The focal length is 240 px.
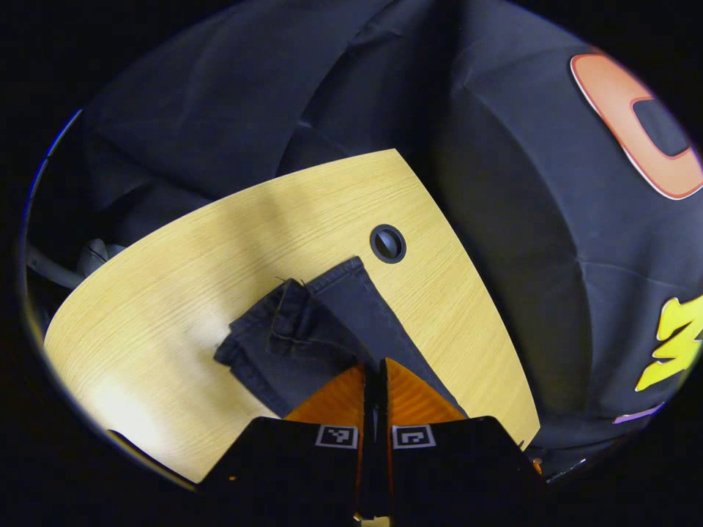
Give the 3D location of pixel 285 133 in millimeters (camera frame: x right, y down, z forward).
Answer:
(-174, -361, 481)

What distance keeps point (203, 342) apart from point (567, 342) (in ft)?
1.868

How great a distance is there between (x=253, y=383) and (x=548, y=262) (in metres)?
0.432

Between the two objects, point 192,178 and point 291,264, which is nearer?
point 291,264

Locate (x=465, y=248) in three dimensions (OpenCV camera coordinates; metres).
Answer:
(0.208, -0.032, 0.394)

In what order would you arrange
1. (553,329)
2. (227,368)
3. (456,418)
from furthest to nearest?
(553,329)
(227,368)
(456,418)

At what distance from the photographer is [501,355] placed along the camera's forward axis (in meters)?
0.358

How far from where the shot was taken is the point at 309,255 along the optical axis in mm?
244

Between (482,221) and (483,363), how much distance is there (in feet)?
0.922

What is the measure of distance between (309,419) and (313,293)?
0.155 m

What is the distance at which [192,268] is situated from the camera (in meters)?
0.182

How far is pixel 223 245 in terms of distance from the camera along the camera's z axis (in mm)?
203

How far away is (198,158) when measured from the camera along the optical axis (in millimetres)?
484

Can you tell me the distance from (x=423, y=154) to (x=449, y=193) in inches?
3.64

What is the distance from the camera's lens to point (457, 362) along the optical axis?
0.296m

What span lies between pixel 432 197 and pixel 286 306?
0.332 metres

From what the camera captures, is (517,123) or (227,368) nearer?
(227,368)

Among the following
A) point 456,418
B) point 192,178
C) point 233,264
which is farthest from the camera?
point 192,178

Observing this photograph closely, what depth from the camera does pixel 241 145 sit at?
1.602 ft

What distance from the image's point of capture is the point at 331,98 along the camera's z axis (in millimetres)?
400

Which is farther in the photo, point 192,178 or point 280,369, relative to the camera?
point 192,178

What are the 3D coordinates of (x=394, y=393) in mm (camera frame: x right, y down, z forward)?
(19, 72, 96)

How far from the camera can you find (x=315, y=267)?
0.242 m
